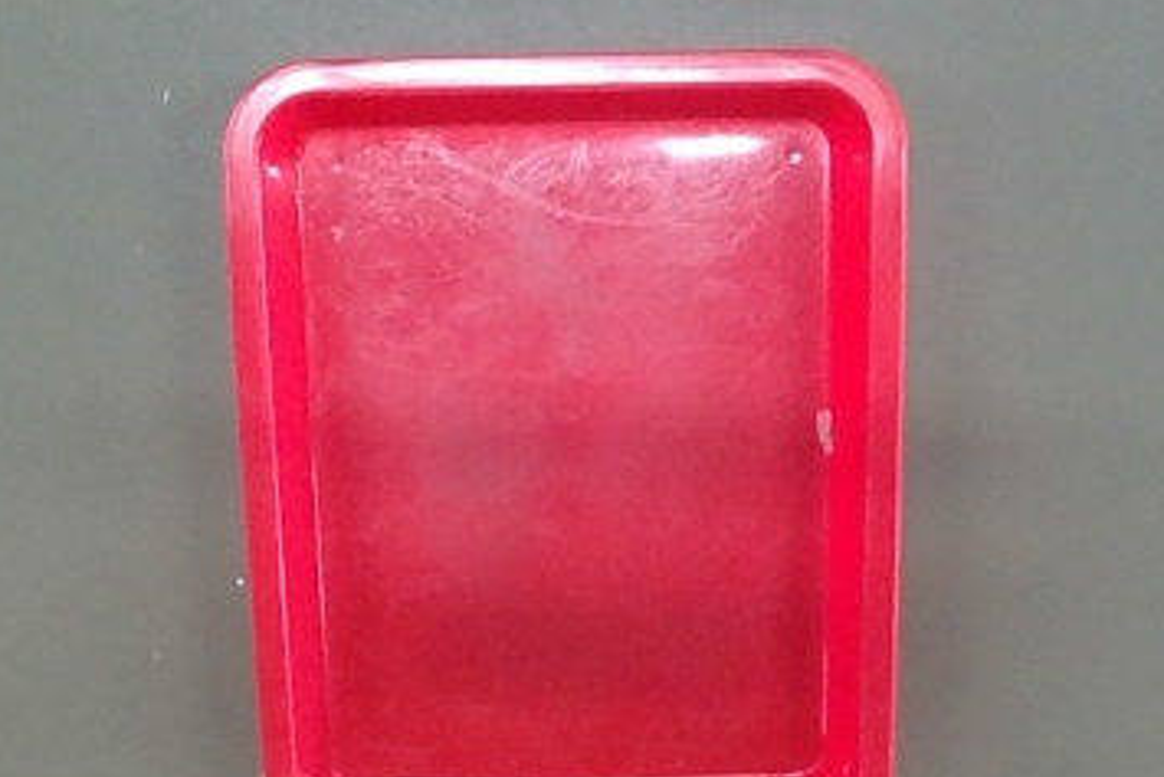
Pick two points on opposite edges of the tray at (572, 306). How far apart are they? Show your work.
True size: about 26.9 cm
Edges: (244, 466), (899, 450)
Size in pixels = sqrt((899 - 244)^2 + (466 - 450)^2) = 655 px
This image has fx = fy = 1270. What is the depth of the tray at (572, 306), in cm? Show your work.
Distance = focal length * true size / size in pixels = 1270 * 26.9 / 655 = 52.2 cm
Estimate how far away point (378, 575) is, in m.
0.55
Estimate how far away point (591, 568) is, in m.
0.55
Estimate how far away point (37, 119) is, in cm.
51.9
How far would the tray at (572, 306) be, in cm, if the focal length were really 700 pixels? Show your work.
Distance = focal length * true size / size in pixels = 700 * 26.9 / 655 = 28.7 cm
